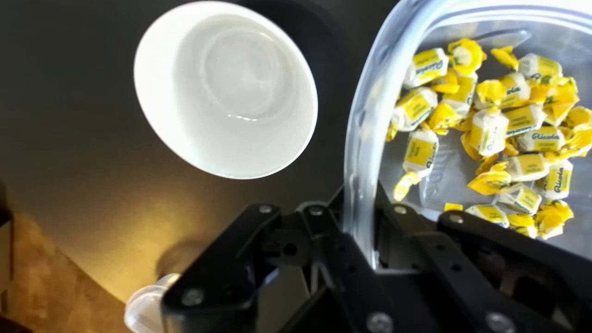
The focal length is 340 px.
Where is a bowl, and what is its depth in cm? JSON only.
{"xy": [249, 152], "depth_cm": 35.1}
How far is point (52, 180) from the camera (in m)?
0.505
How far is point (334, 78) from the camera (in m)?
0.345
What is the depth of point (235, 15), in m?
0.275
